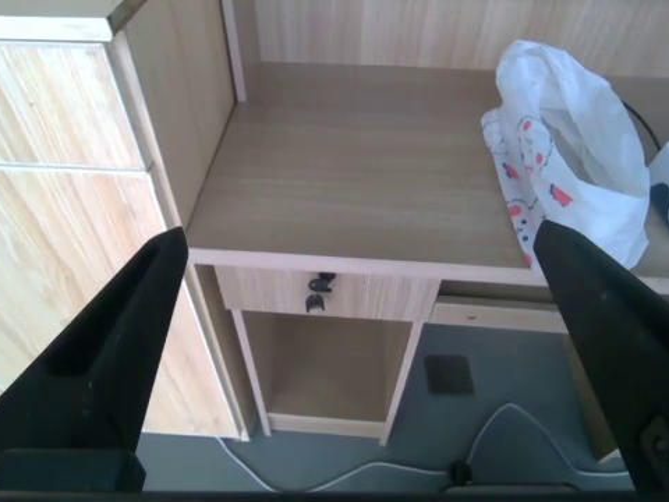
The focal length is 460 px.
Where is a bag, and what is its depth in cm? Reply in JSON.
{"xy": [567, 140], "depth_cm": 55.9}
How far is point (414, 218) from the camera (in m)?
0.53
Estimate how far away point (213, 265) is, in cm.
53.3
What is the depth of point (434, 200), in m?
0.55
